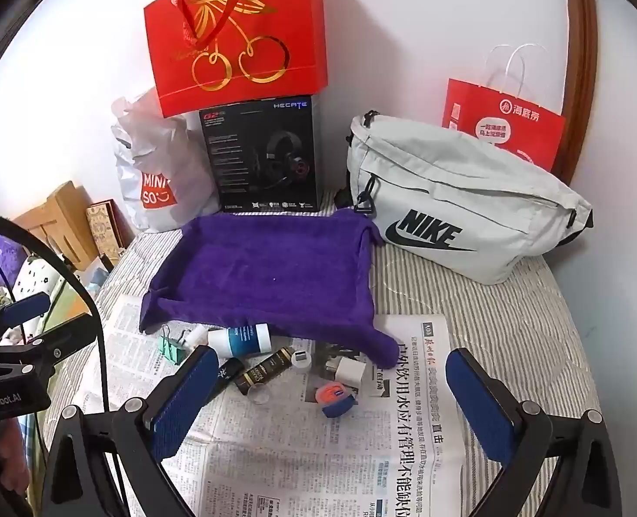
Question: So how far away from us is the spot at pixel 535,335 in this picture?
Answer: Close to 28.8cm.

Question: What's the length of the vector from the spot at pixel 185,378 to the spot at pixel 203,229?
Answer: Close to 45.0cm.

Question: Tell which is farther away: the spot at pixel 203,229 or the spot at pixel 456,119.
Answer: The spot at pixel 203,229 is farther.

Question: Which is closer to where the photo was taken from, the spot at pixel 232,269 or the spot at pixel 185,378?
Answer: The spot at pixel 185,378 is nearer the lens.

